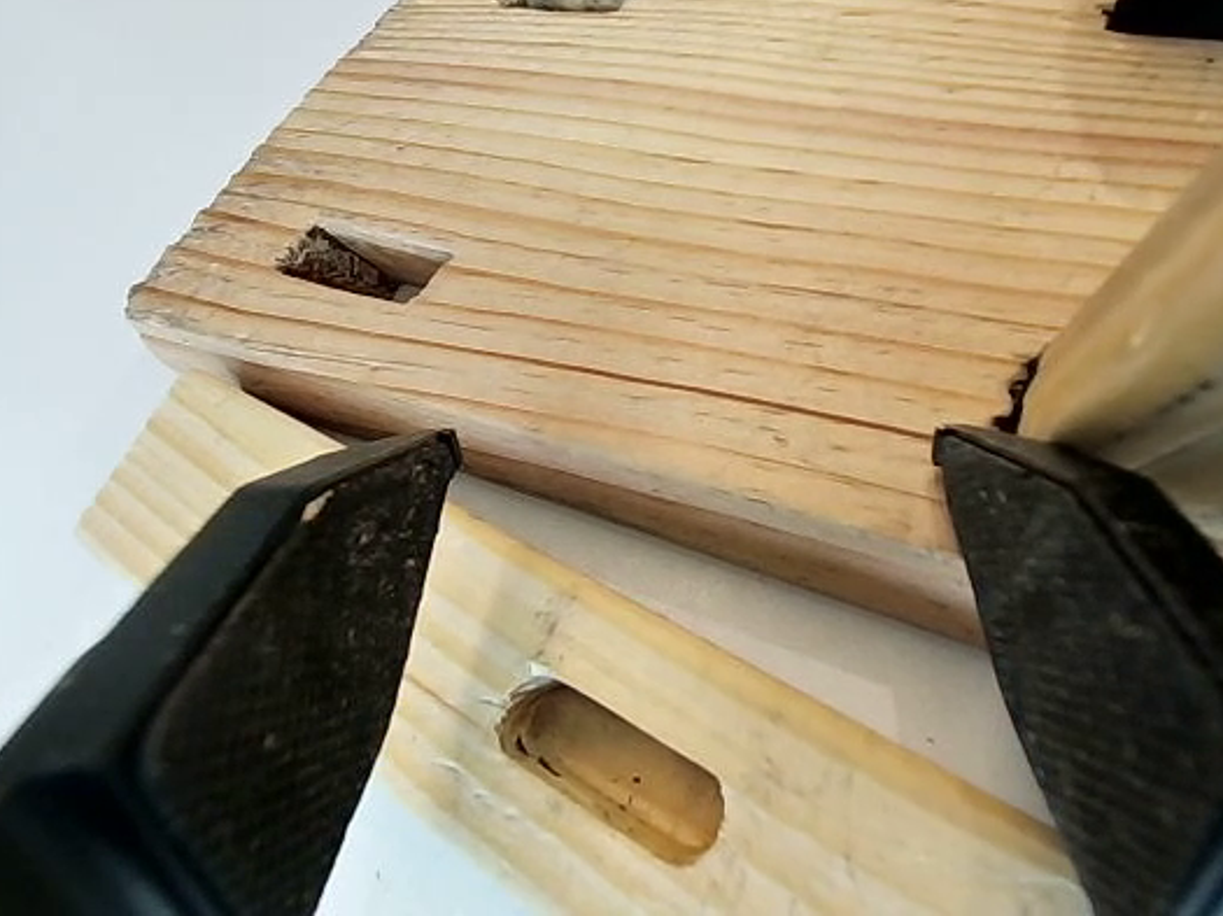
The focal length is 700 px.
length of the mortise at (658, 798) = 3.4 centimeters
camera proximity the board at (725, 234) vs the mortise at (658, 798) = the mortise
